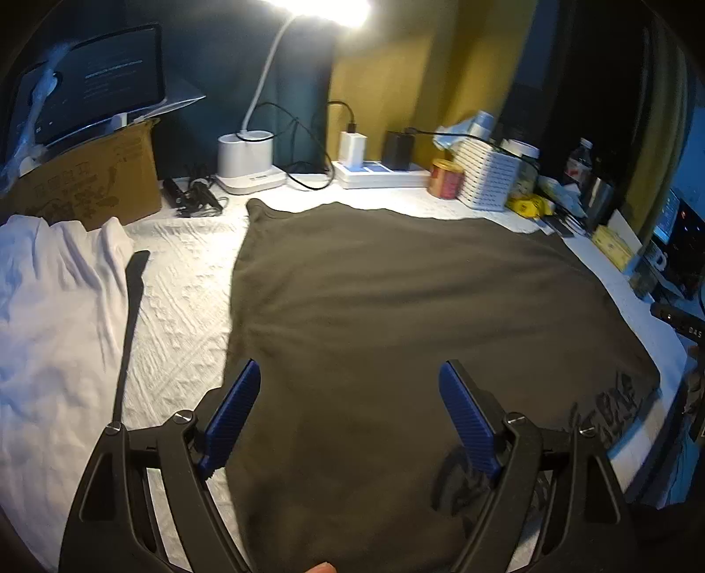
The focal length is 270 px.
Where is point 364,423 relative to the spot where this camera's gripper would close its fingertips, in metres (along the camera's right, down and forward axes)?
(0.008, 0.045, 0.018)

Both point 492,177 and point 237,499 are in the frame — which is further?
point 492,177

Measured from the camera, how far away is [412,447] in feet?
0.46

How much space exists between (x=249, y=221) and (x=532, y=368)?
12.88 inches

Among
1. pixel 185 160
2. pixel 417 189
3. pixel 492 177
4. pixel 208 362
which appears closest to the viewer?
pixel 208 362

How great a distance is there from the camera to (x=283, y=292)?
0.701 feet

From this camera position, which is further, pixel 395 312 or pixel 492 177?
pixel 492 177

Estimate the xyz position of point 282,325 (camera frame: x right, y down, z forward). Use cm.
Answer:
(-5.0, 2.5, 19.2)

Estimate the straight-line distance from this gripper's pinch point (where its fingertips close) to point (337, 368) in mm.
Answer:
51

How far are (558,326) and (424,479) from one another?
0.24 metres

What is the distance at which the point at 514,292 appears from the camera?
27.1cm

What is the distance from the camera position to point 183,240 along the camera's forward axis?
0.837ft

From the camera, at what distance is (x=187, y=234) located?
26.3 centimetres

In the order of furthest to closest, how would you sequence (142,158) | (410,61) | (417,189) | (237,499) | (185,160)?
(417,189) > (185,160) > (410,61) > (142,158) > (237,499)

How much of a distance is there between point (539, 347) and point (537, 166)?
0.39 m

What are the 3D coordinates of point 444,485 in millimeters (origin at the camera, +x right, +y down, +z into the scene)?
(53, 111, 118)

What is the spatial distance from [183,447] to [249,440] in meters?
0.09

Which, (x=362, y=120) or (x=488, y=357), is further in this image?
(x=362, y=120)

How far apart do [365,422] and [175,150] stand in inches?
18.11

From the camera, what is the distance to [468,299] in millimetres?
253

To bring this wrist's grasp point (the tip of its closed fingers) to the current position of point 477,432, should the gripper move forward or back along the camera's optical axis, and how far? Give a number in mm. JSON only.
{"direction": "back", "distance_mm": 60}

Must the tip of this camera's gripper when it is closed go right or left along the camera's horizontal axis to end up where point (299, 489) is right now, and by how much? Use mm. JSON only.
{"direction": "left", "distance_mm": 27}

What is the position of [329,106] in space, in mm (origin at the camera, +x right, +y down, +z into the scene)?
(-35, -298, 365)

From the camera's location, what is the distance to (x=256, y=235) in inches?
10.44

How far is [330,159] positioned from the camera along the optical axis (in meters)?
0.42

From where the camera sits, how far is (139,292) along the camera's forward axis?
0.626 feet

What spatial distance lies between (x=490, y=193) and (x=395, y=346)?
0.38 m
